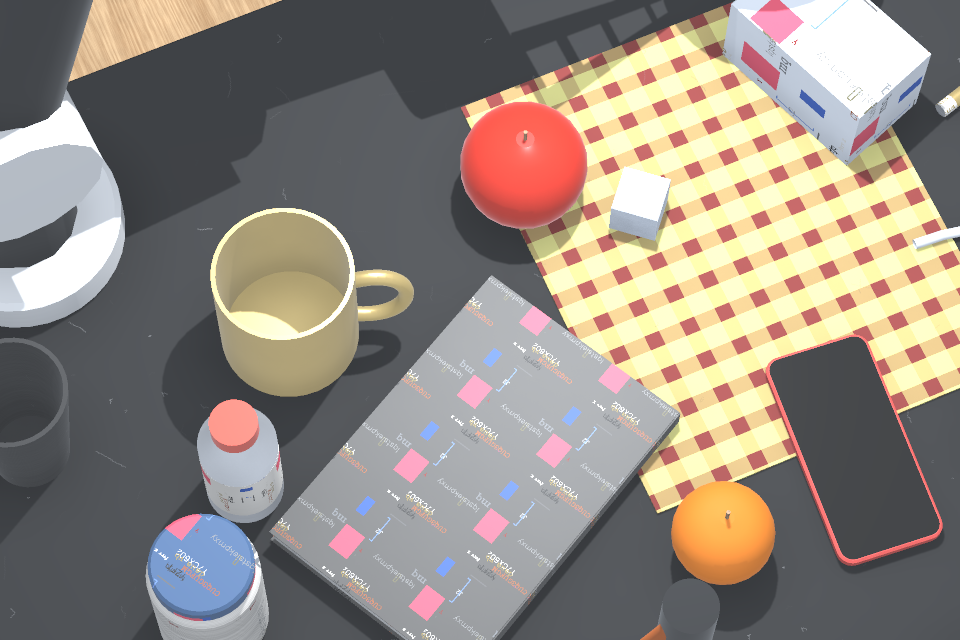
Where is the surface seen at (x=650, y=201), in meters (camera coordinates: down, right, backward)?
(-0.078, 0.112, -1.982)

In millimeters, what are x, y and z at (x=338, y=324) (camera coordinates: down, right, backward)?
(3, -89, -1894)

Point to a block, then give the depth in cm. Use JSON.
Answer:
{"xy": [639, 203], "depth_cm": 198.2}

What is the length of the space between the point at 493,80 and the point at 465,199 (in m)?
0.091

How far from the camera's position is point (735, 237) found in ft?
6.587

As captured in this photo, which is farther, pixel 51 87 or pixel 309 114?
pixel 309 114

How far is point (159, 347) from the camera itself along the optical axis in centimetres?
197.6

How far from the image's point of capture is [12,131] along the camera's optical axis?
179.1cm

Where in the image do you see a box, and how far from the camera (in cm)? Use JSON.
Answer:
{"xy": [829, 66], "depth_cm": 197.6}

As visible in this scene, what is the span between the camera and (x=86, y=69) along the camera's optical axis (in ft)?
9.404

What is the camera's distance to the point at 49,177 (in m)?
1.827

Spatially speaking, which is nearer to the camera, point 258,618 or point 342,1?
point 258,618

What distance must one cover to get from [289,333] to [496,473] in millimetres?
169

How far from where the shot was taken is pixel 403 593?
1893 millimetres

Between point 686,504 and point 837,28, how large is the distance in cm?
33.9

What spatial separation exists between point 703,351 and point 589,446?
106 millimetres

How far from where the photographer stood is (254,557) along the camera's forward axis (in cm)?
182.3

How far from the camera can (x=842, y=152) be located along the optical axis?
6.621 ft

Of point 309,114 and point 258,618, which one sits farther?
point 309,114
